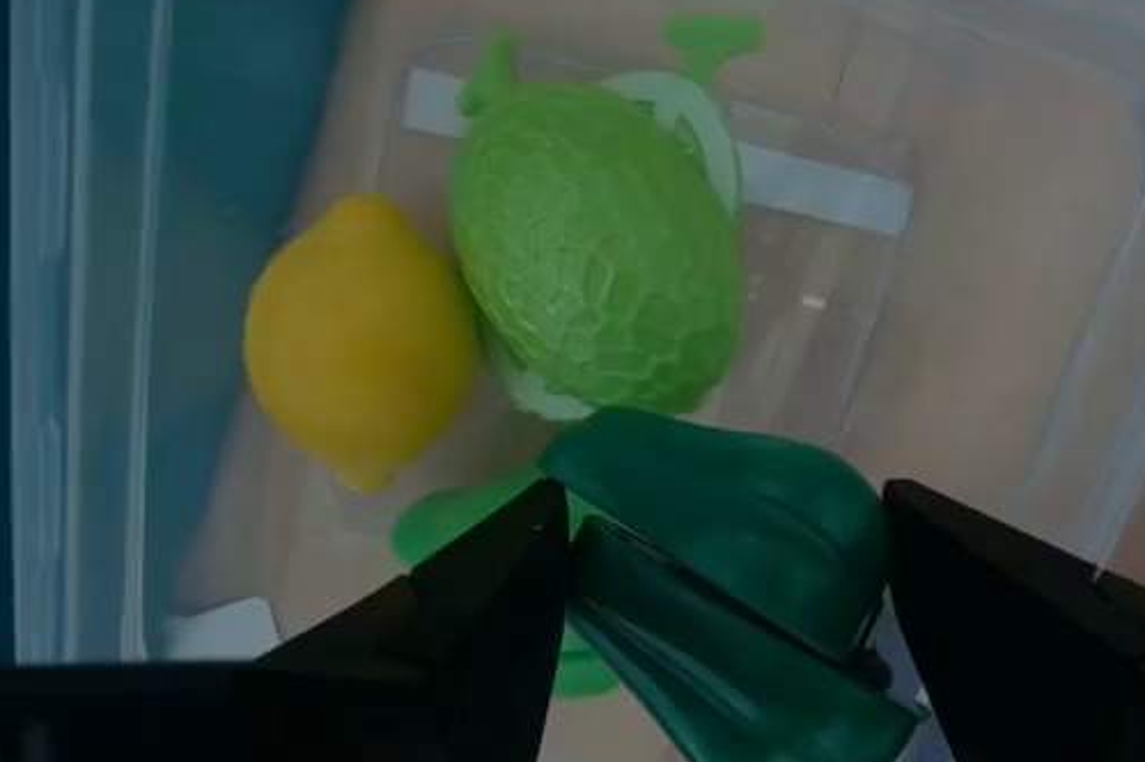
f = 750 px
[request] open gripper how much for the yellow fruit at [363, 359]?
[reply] 4.3 centimeters
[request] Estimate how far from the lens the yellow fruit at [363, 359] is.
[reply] 13.3 centimeters
